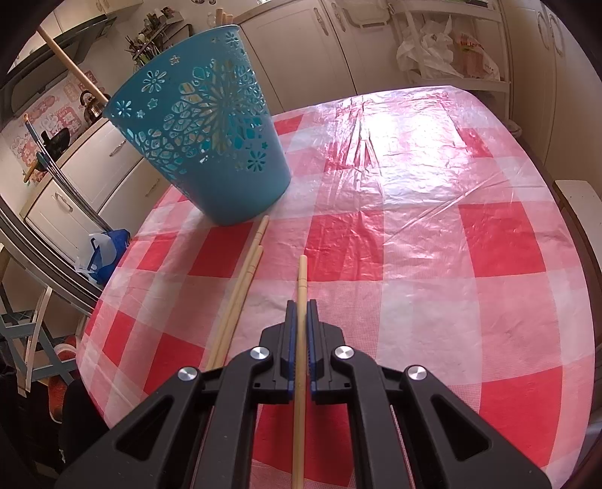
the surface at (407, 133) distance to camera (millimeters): 199
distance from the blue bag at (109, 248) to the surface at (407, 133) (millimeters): 854
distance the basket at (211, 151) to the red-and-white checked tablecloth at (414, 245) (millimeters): 152
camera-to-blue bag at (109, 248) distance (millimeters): 578
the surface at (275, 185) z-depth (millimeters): 200
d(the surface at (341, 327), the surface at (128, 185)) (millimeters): 1350
